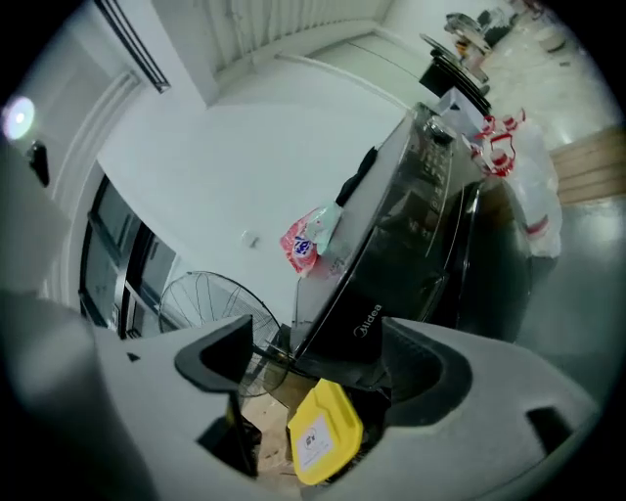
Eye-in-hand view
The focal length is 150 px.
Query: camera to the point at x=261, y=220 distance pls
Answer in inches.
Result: 38.4 in
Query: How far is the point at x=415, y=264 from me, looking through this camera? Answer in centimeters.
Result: 17.0 cm
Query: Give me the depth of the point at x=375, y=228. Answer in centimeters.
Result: 17.7 cm
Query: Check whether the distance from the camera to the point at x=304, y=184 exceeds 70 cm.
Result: yes
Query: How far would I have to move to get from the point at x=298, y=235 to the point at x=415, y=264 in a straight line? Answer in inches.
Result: 13.2 in
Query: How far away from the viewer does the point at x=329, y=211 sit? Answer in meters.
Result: 0.437 m
